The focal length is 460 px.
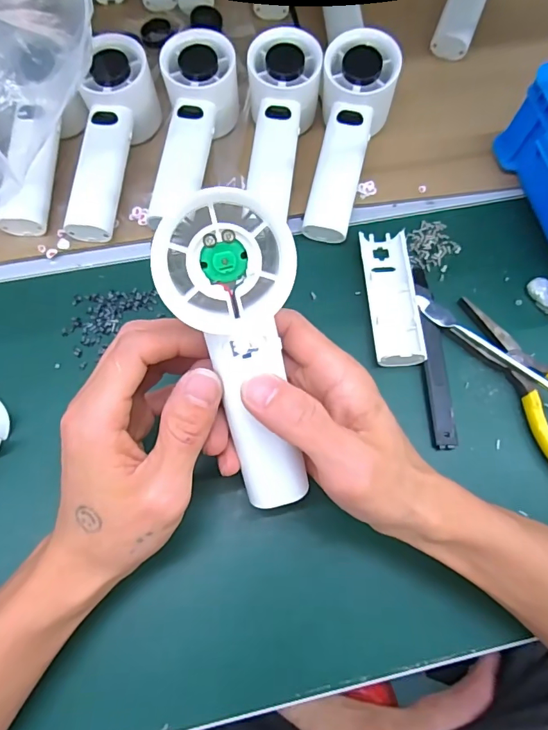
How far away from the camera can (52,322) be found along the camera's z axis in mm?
322

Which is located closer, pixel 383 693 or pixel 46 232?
pixel 46 232

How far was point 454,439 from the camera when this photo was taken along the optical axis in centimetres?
29.8

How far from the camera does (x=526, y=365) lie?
0.31 metres

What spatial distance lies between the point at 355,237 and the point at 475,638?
0.27 metres

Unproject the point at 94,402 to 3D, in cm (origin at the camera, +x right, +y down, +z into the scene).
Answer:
(-8.0, 1.7, 20.4)

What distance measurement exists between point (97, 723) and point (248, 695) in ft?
0.27

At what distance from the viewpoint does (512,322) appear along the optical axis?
0.34 metres

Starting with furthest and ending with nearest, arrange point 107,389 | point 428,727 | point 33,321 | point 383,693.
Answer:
point 383,693 → point 428,727 → point 33,321 → point 107,389

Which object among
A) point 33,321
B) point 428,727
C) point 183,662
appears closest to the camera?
point 183,662

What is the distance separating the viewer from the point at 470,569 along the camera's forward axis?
0.23 metres

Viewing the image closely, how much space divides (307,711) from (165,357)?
0.43m

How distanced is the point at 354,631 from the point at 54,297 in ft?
0.97

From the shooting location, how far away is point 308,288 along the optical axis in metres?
0.34

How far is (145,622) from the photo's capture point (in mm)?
267

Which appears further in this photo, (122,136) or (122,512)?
(122,136)

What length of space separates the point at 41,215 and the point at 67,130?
91 mm

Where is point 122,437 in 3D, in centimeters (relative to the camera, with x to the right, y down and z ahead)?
(-6.9, 3.3, 20.9)

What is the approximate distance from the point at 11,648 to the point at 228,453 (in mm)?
133

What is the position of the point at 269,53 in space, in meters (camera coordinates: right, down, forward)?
(-0.003, -0.236, 0.346)

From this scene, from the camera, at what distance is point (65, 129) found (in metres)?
0.37

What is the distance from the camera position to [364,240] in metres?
0.35
